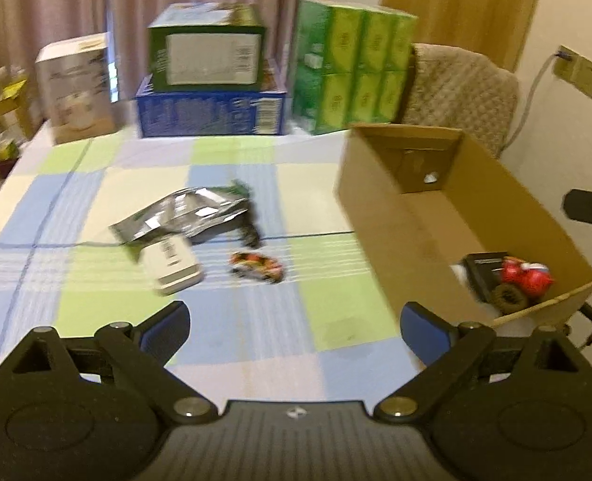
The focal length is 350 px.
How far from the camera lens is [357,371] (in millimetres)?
348

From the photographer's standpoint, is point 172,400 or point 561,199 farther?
point 561,199

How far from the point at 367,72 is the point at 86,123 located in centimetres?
56.5

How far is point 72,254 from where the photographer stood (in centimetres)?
40.0

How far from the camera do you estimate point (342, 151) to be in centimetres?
65.5

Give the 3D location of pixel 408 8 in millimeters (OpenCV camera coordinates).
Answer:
(270, -549, 677)

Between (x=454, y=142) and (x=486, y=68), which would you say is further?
(x=486, y=68)

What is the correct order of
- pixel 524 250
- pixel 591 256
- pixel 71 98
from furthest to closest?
1. pixel 591 256
2. pixel 71 98
3. pixel 524 250

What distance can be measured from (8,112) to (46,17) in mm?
646

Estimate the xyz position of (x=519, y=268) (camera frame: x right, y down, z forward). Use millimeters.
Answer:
(272, 37, 368)

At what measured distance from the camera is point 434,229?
20.67 inches

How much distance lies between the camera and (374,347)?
372 millimetres

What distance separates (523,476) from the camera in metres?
0.04

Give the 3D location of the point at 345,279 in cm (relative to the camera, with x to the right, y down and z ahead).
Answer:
(6.2, 4.9, 43.9)

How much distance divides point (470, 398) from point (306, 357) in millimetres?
309

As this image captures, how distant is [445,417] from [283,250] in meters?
0.41

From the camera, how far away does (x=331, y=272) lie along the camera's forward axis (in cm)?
44.5

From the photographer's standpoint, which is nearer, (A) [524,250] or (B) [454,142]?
(A) [524,250]

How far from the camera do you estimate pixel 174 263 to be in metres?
0.39

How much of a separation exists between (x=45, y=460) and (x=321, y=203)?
512mm

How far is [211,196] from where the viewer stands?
456mm

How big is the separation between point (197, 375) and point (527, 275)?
15.30 inches

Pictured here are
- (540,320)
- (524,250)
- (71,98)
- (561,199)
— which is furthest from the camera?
(561,199)
